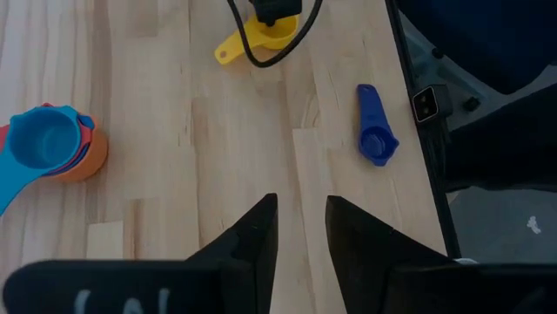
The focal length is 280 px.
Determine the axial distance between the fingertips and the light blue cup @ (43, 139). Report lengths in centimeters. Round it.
22
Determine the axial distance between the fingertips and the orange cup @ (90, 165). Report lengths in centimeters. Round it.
22
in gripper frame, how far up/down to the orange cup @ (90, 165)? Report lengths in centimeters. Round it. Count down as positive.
7
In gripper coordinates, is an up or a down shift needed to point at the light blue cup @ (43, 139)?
down
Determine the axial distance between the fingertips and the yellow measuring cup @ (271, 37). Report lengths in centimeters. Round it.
34
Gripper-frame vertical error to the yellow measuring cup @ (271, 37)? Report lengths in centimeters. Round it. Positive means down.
-8
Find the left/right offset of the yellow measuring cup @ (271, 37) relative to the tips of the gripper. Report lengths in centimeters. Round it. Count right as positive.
-2
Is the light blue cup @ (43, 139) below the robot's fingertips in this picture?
no
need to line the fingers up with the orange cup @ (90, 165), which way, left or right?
left
